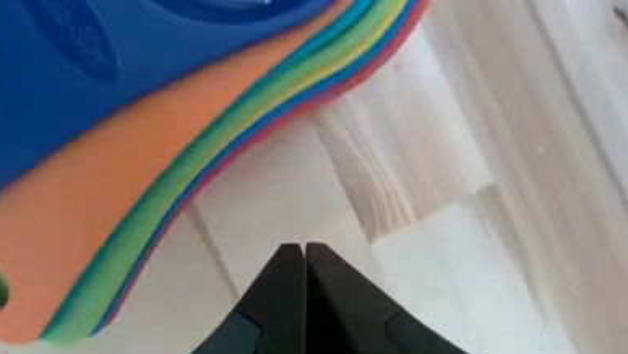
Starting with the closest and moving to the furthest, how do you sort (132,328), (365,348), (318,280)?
1. (365,348)
2. (318,280)
3. (132,328)

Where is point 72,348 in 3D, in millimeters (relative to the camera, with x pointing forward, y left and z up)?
(157, 76, -54)

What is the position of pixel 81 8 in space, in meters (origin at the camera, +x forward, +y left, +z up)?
(0.084, 0.039, 0.028)

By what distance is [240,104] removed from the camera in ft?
0.306

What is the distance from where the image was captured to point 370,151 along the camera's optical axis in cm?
16.7

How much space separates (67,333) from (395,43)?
0.294 ft

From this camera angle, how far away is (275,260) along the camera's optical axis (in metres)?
0.096

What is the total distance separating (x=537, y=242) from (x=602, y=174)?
0.029m

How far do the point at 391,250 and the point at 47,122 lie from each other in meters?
0.111

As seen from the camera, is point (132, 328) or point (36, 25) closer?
point (36, 25)

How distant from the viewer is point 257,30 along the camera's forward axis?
0.294ft

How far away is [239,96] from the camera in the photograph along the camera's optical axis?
0.092 metres

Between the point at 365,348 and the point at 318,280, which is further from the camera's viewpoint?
the point at 318,280

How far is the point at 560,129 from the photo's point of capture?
0.566 ft

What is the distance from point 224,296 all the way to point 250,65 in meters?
0.092

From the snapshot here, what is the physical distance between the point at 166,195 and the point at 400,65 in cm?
9.8

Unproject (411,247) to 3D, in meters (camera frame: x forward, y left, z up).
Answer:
(0.168, -0.029, -0.022)

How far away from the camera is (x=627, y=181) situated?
0.174 metres

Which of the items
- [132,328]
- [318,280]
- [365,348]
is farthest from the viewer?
[132,328]

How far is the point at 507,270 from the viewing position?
17.0 cm

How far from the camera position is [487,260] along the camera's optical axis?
17.0cm

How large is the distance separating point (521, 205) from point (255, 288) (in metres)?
0.114

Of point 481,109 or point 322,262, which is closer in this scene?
point 322,262
